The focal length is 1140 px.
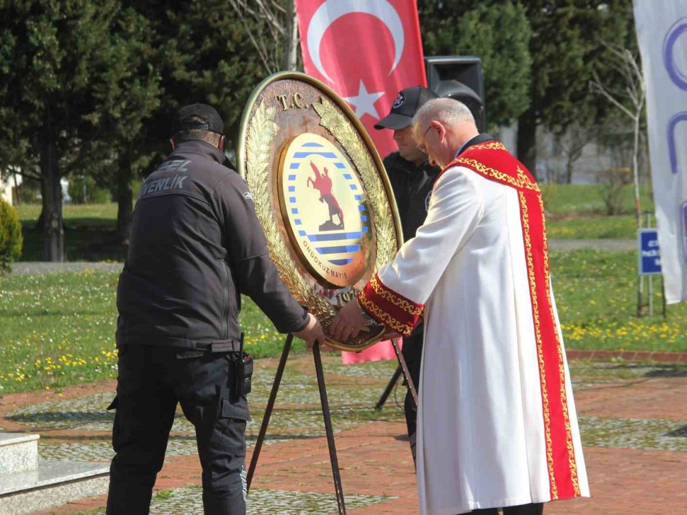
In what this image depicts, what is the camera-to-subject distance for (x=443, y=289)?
435 centimetres

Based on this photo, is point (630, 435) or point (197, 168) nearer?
point (197, 168)

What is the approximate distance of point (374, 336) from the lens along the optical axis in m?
5.11

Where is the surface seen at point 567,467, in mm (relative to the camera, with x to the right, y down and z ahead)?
(858, 804, 4364)

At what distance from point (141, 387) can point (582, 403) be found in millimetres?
6136

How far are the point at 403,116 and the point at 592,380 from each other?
6220 mm

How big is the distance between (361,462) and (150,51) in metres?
21.7

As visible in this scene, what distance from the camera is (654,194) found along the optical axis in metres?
9.97

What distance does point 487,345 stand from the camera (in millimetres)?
4242

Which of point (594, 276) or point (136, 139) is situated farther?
point (136, 139)

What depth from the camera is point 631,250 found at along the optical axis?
2587cm

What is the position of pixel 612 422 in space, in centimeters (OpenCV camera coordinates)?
(206, 127, 876)

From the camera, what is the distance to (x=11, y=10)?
25248 millimetres

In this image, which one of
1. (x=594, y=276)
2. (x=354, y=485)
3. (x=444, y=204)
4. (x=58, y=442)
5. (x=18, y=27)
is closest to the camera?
(x=444, y=204)

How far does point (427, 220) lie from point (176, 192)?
0.96 m

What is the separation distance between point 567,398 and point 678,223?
5.90 meters

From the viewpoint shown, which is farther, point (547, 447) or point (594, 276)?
point (594, 276)

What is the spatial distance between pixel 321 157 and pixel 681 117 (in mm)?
5381

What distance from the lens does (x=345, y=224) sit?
5.31 meters

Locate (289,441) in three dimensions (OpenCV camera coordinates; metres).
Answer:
(-0.38, 1.31, 8.12)

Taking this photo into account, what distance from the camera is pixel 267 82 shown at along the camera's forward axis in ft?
16.5

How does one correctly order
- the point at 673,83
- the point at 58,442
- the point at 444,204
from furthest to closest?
the point at 673,83 > the point at 58,442 > the point at 444,204

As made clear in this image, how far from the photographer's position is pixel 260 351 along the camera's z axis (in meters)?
13.1
